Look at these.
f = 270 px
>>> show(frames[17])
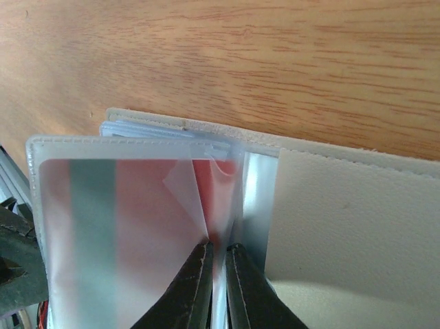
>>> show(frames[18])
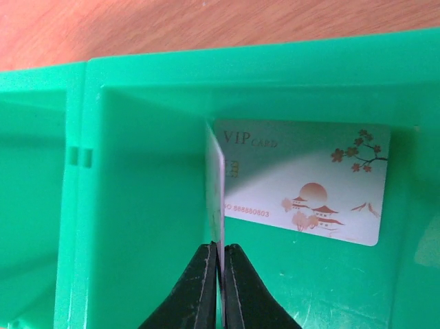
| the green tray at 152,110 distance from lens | 108 millimeters |
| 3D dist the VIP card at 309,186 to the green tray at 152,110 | 80 millimeters |
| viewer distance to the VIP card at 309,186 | 129 millimeters |
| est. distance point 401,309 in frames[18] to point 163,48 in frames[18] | 189 millimeters |
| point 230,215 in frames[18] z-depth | 149 millimeters |
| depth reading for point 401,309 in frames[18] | 112 millimeters |
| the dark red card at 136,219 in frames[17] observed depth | 80 millimeters |
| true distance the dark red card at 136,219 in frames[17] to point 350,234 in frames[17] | 58 millimeters |
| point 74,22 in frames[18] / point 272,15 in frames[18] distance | 171 millimeters |
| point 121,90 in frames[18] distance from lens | 91 millimeters |
